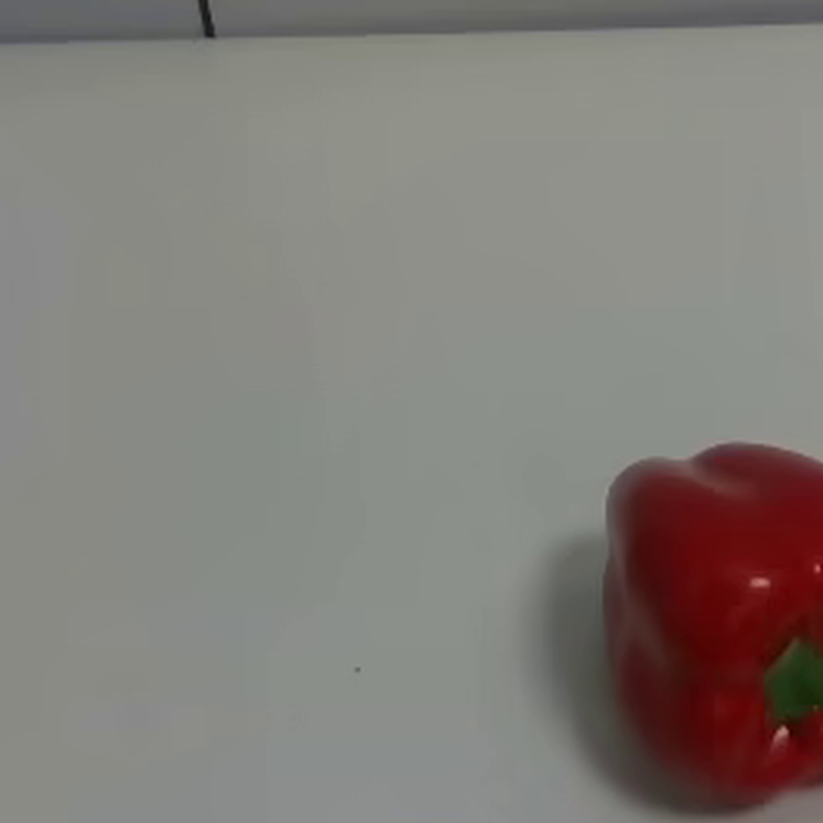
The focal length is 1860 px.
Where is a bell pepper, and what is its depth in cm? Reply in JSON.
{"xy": [759, 600], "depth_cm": 41.7}
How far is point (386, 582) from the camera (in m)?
0.504
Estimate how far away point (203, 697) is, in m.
0.478
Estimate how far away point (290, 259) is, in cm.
59.3
